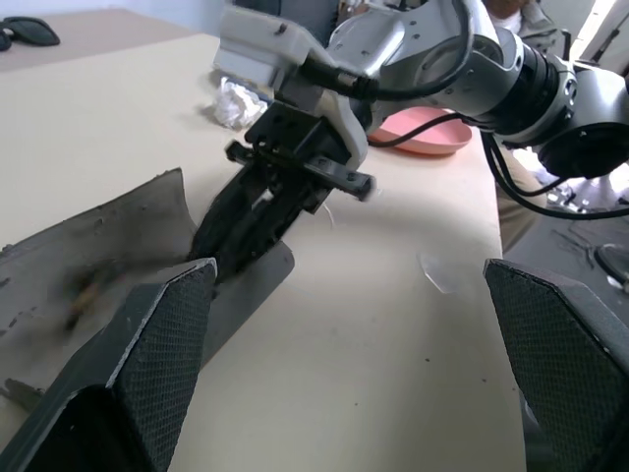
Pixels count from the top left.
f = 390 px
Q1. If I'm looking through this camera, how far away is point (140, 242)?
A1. ~249 millimeters

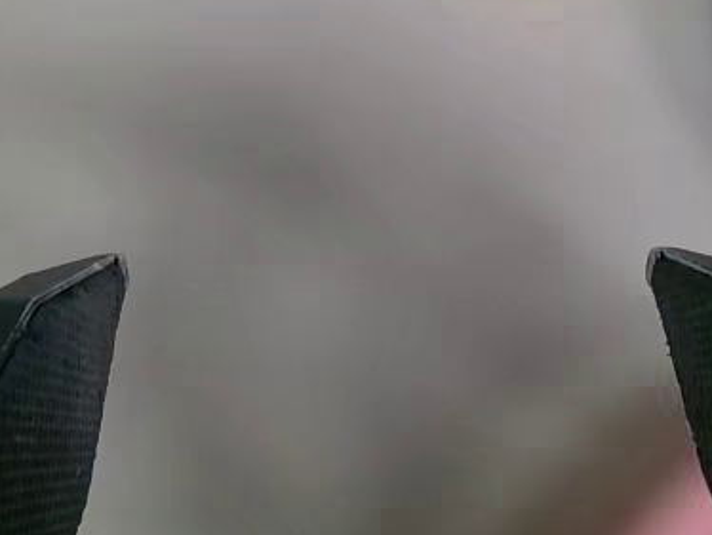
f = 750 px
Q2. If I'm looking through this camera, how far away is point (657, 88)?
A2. ~183 millimeters

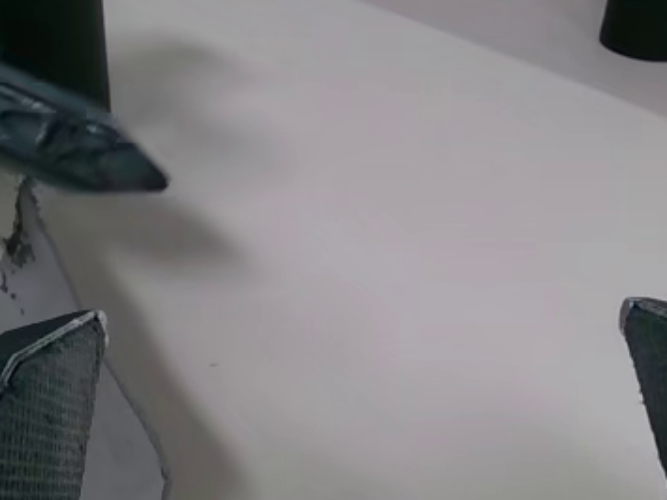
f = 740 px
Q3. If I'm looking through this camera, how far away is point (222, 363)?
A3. ~240 millimeters

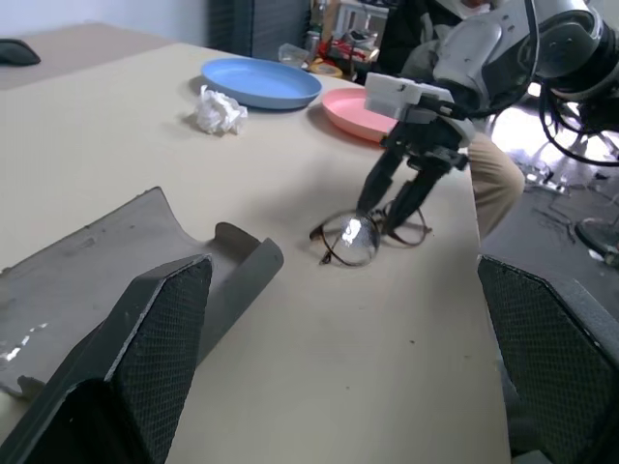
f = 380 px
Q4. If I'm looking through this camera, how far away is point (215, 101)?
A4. ~450 millimeters

